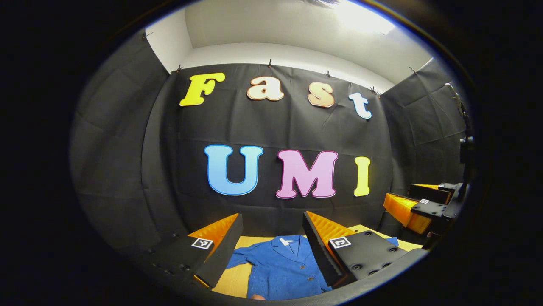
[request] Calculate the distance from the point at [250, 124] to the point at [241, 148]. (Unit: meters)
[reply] 0.169
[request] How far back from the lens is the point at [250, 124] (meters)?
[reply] 0.743
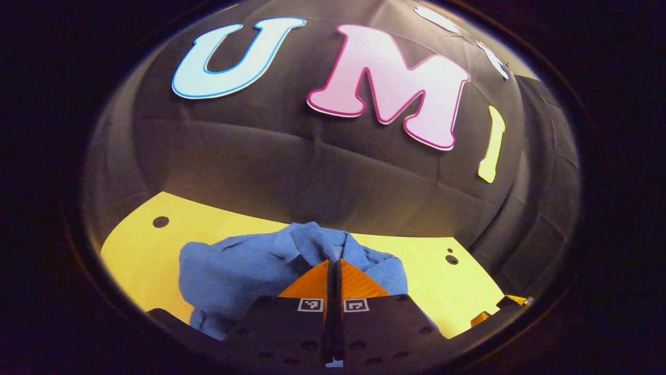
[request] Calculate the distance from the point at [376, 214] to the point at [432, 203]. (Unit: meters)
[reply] 0.169
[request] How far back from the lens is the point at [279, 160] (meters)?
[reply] 0.338
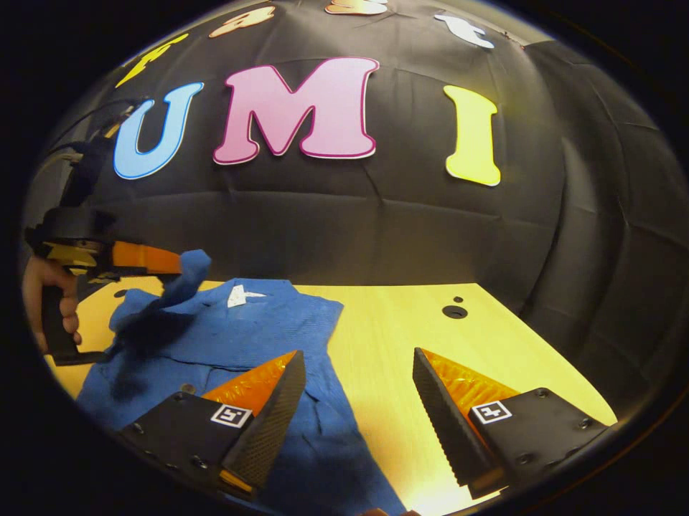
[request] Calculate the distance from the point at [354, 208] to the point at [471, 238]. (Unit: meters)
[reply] 0.301
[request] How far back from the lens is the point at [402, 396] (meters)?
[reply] 0.214
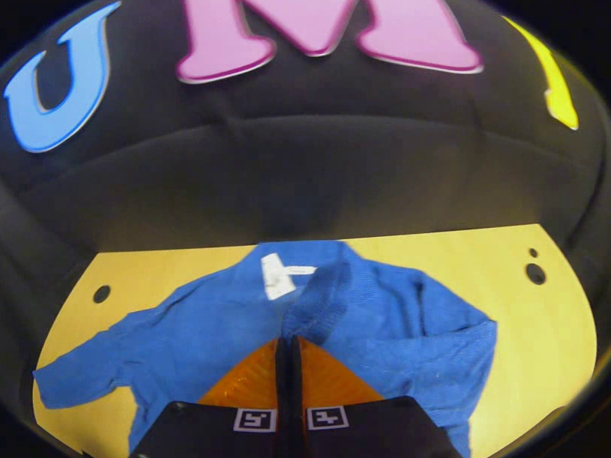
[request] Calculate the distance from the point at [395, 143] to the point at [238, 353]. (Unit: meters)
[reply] 0.367
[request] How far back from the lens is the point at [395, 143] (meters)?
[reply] 0.283
